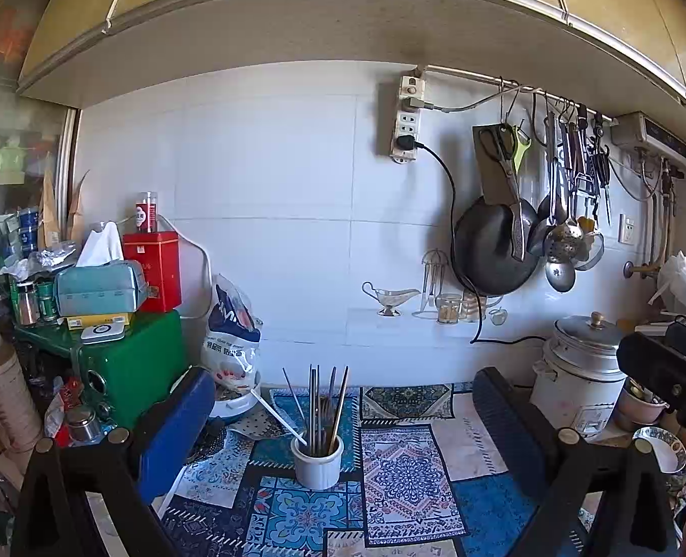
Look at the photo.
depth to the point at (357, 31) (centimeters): 46.1
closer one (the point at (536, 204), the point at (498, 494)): point at (498, 494)
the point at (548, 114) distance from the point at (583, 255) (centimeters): 35.1
